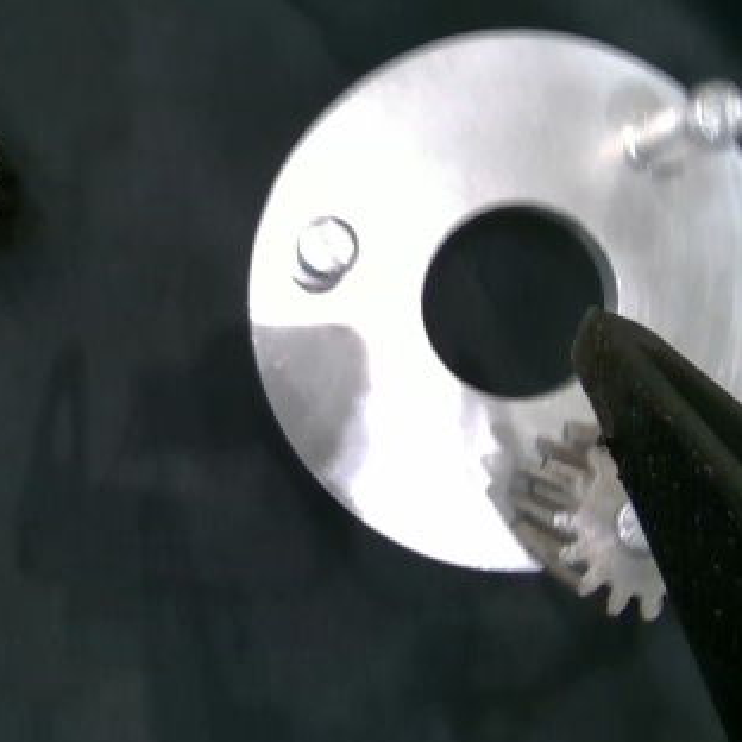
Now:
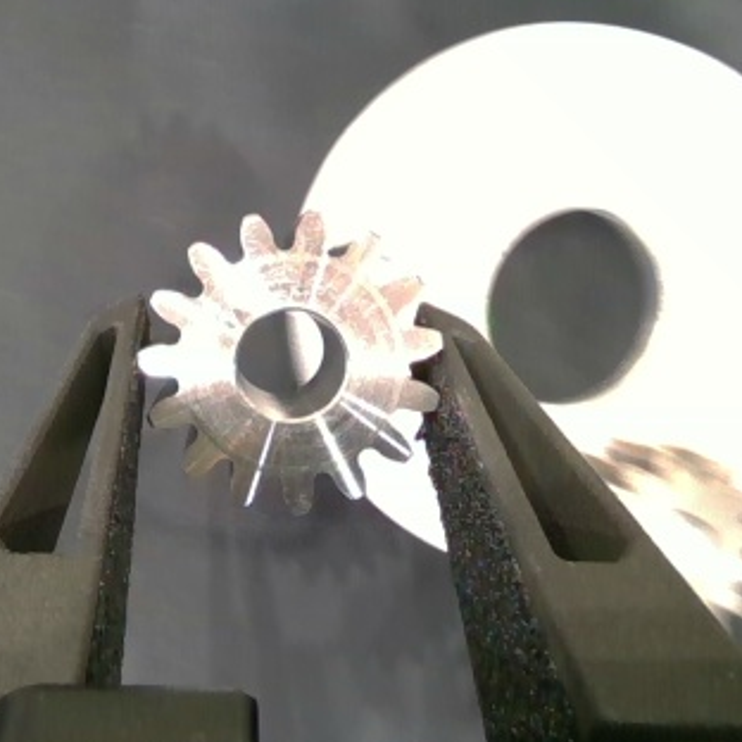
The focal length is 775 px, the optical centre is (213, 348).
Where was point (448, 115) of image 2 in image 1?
[371, 134]
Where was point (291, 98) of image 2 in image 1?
[223, 136]
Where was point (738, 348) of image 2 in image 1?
[682, 321]
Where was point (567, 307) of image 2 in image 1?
[511, 301]
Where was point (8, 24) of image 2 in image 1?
out of view
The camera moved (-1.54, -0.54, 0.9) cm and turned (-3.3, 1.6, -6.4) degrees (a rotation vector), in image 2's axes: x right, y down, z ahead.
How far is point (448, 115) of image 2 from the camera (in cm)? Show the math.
In image 1: (371, 134)
Lens distortion: small
Without the rotation = (371, 134) rotated by (3.3, -1.6, 6.4) degrees = (377, 105)
Shift in x = 377 - 448 = -71 px
Pixels from centre = 377 - 213 = 164 px
Depth = (focal length × move right - pixels from centre × move ahead) / shift = (775 × (-1.54) - 164 × 0.9) / (-71) = (-1193.5 - 147.6) / (-71) = -1341.1 / (-71) = 18.9 cm
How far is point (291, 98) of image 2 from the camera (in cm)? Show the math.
In image 1: (223, 136)
Lens distortion: small
Without the rotation = (223, 136) rotated by (3.3, -1.6, 6.4) degrees = (228, 89)
Shift in x = 228 - 291 = -63 px
Pixels from centre = 228 - 213 = 15 px
Depth = (focal length × move right - pixels from centre × move ahead) / shift = (775 × (-1.54) - 15 × 0.9) / (-63) = (-1193.5 - 13.5) / (-63) = -1207 / (-63) = 19.2 cm
